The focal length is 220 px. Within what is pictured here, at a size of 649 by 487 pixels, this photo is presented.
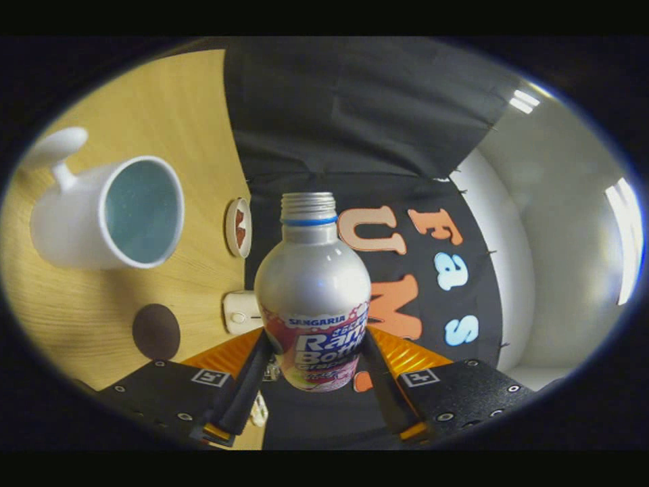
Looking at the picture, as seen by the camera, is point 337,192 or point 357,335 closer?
point 357,335

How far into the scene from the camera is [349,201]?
3.347ft

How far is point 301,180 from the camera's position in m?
1.023

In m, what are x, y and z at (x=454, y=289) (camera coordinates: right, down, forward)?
(0.604, 0.232, 0.876)

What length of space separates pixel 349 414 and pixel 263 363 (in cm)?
85.2

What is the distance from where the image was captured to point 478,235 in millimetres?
1014

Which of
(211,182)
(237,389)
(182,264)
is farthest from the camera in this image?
(211,182)

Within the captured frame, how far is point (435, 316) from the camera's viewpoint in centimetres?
82.0

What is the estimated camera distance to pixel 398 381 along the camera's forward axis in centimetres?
7.1

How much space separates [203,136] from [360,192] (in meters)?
0.818

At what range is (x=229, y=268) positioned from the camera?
59.2 cm

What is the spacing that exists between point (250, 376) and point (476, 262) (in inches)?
46.90

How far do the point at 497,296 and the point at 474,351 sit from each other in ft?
1.167

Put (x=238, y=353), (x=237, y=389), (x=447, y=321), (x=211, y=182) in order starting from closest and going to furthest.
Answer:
1. (x=237, y=389)
2. (x=238, y=353)
3. (x=211, y=182)
4. (x=447, y=321)

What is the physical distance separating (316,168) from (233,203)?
0.562 meters

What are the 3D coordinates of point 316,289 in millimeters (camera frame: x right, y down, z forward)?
(-3, 23, 95)

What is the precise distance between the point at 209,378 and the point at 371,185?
1104mm

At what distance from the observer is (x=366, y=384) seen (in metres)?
0.658

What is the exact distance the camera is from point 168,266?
0.822 feet

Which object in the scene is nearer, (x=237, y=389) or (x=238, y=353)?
(x=237, y=389)

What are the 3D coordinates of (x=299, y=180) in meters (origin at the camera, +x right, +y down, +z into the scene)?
(-0.115, -0.350, 1.021)

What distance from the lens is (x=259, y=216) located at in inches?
37.20

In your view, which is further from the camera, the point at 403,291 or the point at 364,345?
the point at 403,291
